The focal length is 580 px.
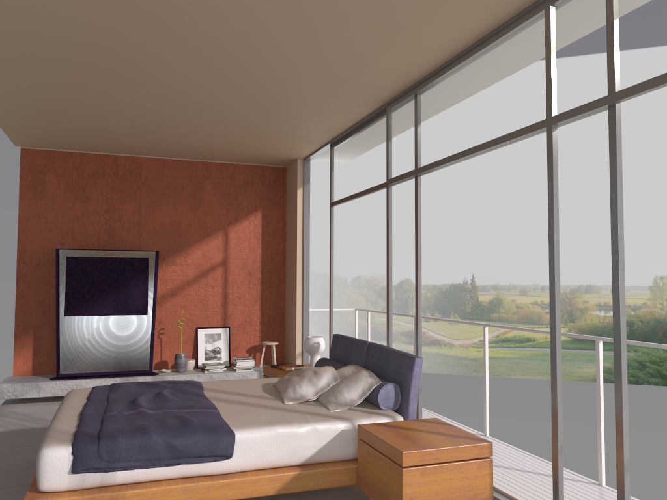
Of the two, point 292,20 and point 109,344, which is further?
point 109,344

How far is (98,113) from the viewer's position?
587cm

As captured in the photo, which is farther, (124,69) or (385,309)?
(385,309)

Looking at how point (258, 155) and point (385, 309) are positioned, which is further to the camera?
point (385, 309)

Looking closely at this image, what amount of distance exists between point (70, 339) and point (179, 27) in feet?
15.1

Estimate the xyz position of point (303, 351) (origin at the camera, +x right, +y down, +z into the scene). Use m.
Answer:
(-0.41, 1.37, 7.84)

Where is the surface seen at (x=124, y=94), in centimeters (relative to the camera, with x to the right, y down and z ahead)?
(-190, -142, 527)

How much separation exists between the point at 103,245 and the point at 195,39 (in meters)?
4.35

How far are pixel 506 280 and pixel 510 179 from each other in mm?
4080

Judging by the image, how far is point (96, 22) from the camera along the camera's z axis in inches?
150

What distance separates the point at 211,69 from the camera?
4646 mm

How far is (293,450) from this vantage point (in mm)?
3574

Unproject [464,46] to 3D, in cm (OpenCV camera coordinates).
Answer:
(95, -147, 416)

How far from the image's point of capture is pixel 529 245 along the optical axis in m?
23.0

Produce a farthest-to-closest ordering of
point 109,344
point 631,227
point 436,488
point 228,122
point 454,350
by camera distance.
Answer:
point 454,350
point 631,227
point 109,344
point 228,122
point 436,488

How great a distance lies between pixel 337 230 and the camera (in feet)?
84.4

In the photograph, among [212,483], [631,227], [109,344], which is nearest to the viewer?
[212,483]

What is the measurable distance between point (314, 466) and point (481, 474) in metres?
1.03

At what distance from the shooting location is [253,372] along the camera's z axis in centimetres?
762

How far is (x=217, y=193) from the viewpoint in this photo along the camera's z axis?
8.16 m

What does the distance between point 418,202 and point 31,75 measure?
3.40 metres

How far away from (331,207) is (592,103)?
4.23 metres

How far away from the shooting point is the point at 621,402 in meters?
2.89
